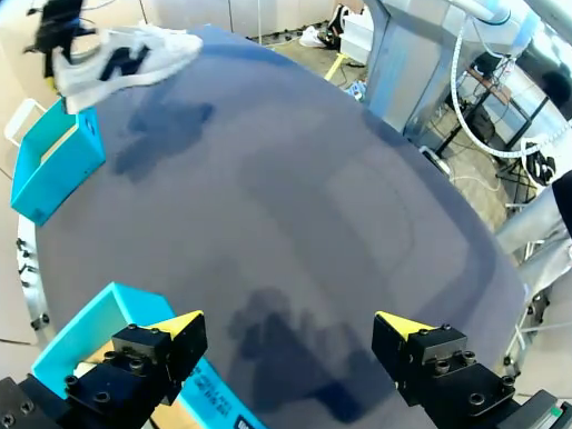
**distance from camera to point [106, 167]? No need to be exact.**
Roughly 47 cm.

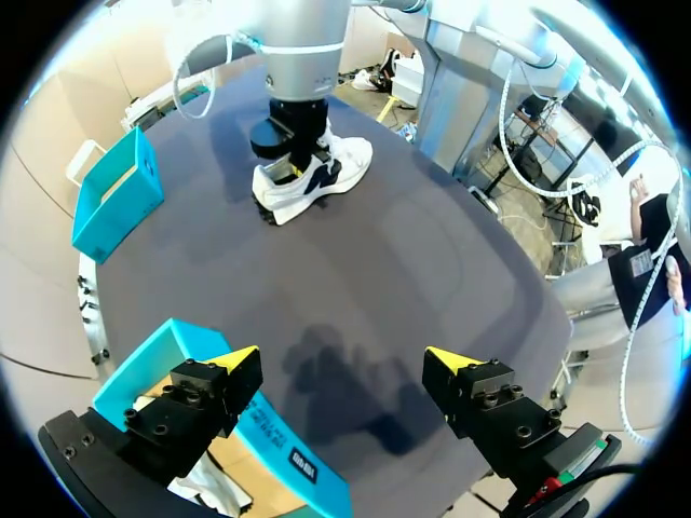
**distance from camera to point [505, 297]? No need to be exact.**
Roughly 40 cm.

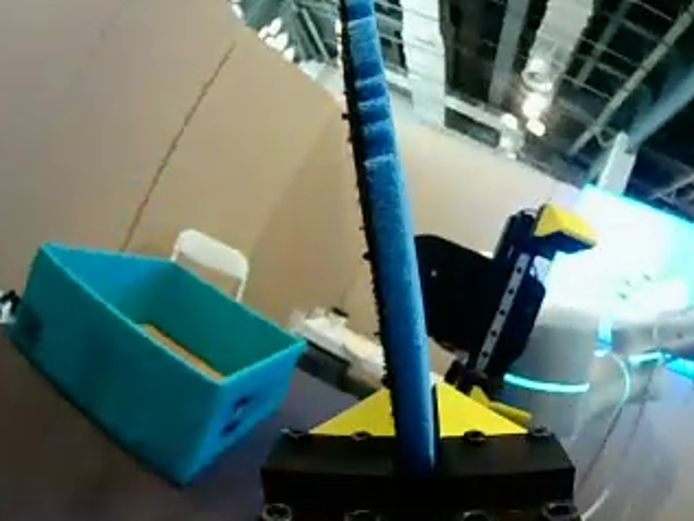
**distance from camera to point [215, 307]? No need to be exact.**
Roughly 82 cm.

